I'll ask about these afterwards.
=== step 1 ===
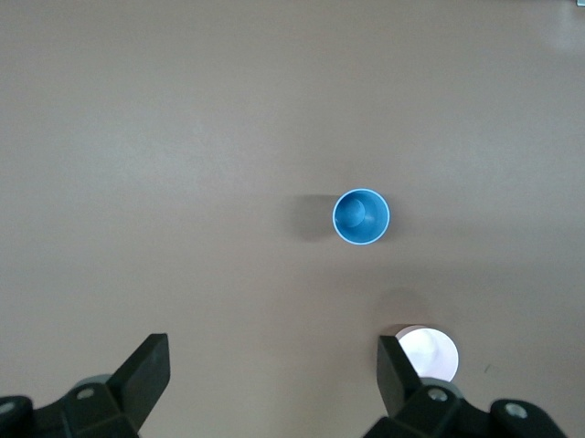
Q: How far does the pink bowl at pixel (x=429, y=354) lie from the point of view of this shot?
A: 64.2 cm, roughly.
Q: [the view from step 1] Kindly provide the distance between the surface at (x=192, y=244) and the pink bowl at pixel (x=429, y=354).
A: It comes to 47.4 cm.
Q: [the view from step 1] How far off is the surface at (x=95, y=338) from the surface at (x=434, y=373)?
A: They're about 62.1 cm apart.
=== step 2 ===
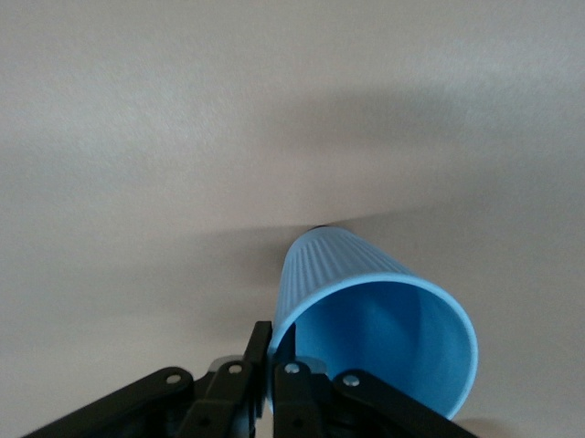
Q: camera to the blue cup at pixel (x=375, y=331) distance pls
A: Roughly 21.4 cm from the viewpoint.
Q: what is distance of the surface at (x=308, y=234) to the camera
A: The surface at (x=308, y=234) sits about 22.7 cm away.
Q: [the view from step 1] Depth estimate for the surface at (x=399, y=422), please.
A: The camera is 9.4 cm from the surface at (x=399, y=422).
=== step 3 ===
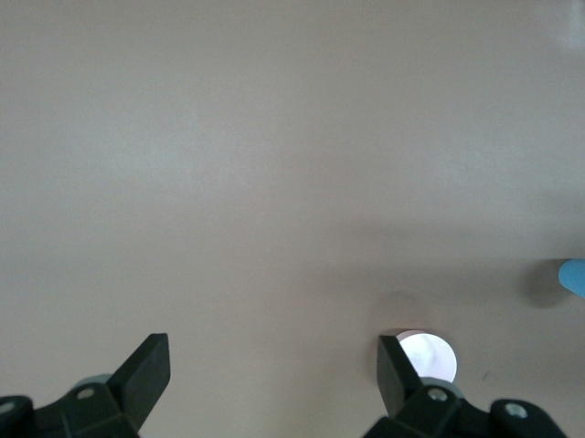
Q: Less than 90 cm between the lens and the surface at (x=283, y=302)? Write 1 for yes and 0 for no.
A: 1
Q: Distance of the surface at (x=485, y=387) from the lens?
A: The surface at (x=485, y=387) sits about 64.0 cm away.
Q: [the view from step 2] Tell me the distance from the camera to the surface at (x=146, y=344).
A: 25.5 cm from the camera.
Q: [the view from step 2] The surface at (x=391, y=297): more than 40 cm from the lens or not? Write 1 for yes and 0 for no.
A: 0
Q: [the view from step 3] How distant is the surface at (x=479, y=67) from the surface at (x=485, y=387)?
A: Just about 56.6 cm.
